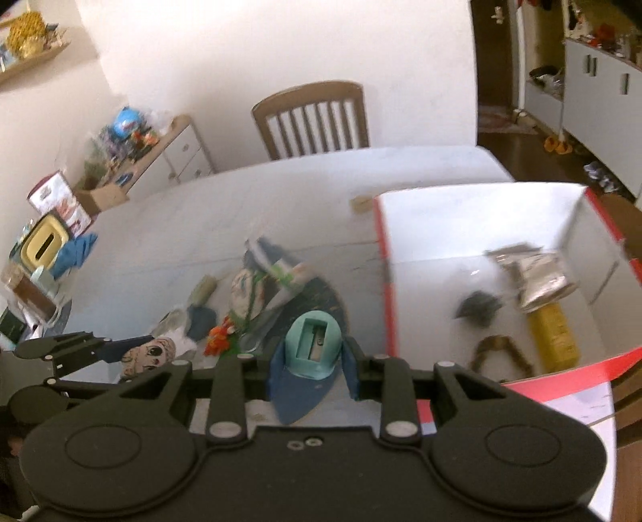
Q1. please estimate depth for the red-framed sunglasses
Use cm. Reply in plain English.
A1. This photo doesn't show any red-framed sunglasses.

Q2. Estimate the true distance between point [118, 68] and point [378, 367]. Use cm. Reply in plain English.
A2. Around 157.8 centimeters, point to point.

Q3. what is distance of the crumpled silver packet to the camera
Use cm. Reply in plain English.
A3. The depth is 25.9 centimeters.

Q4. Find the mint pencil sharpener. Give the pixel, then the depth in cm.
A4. [315, 347], 13.6 centimeters

